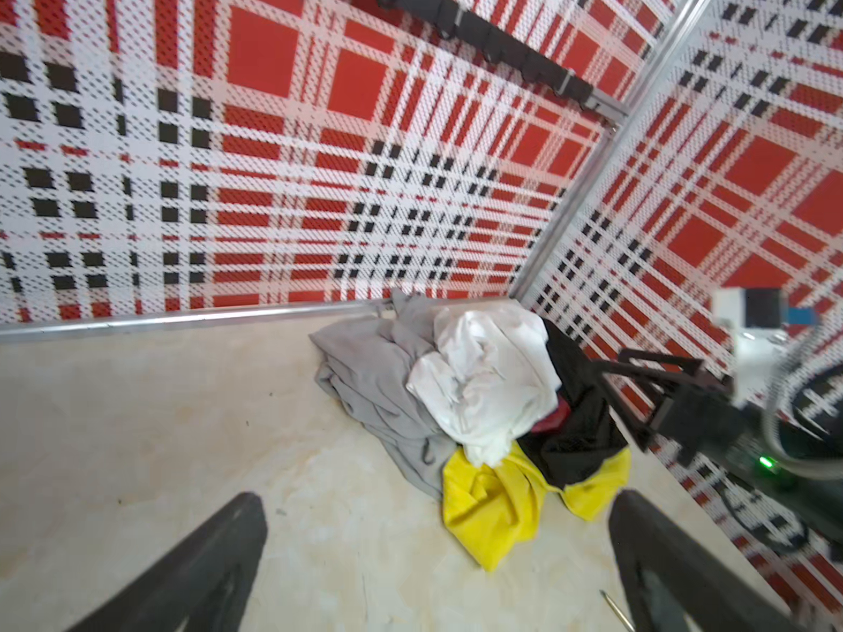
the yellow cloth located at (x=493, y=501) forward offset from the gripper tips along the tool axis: 23.9 centimeters
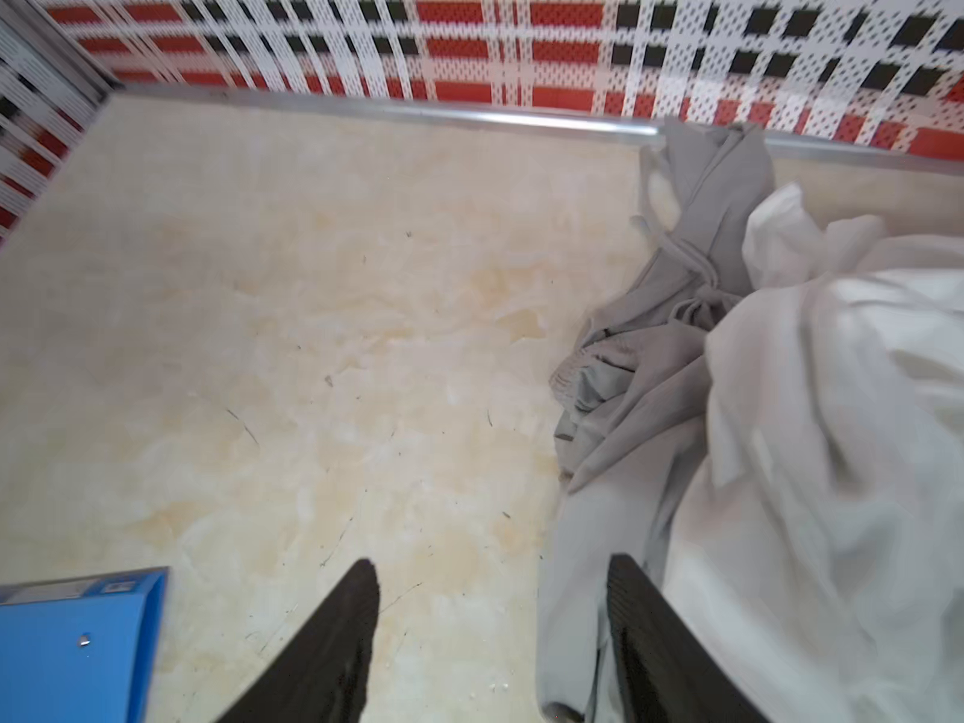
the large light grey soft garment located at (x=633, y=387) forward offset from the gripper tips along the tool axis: 15.2 centimeters
